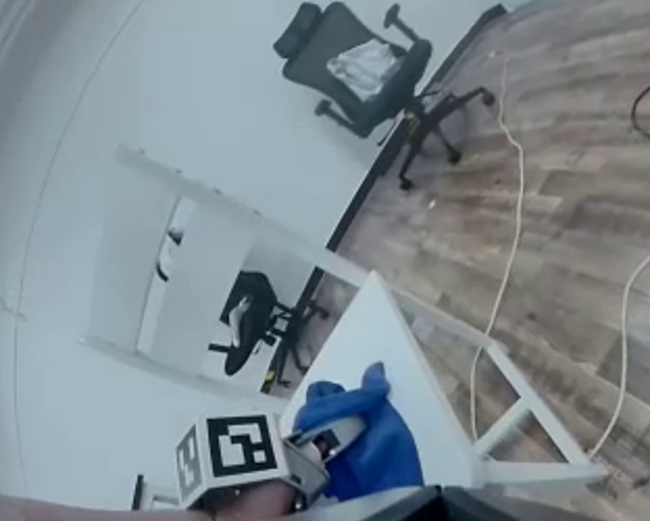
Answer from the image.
Estimate depth: the spot at pixel (188, 407). Answer in feet. Reply in plain English.
From where the picture was taken, the spot at pixel (188, 407) is about 8.5 ft away.

Seen from the camera, which is farther off, the spot at pixel (401, 238) or the spot at pixel (576, 340)? Reply in plain English.
Of the spot at pixel (401, 238) and the spot at pixel (576, 340), the one with the larger depth is the spot at pixel (401, 238).

How far does the camera sit from the spot at pixel (621, 88)? Answer in feet. Reply in plain English.
The scene depth at the spot at pixel (621, 88) is 2.3 ft.

